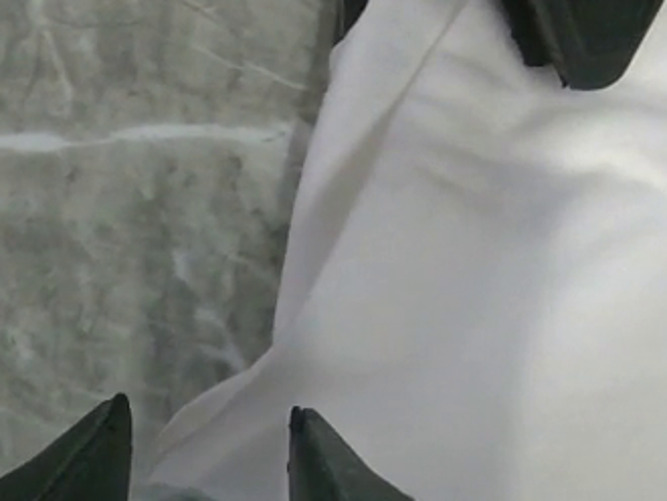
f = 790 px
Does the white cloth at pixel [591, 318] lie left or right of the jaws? Should be right.
